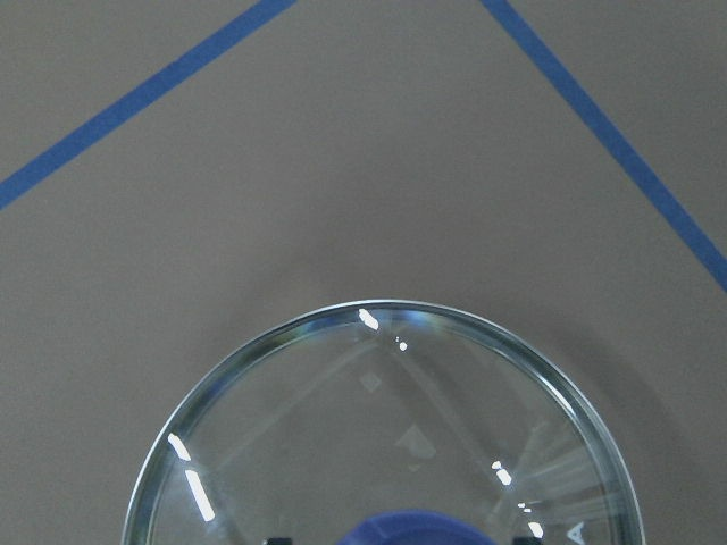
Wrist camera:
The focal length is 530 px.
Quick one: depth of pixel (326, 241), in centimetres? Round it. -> 24 cm.
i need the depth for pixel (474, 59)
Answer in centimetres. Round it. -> 25 cm.
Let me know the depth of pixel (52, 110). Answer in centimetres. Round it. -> 24 cm.
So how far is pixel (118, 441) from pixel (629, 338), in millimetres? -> 228 mm.
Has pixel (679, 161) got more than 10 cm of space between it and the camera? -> Yes.
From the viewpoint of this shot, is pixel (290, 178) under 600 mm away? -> Yes.
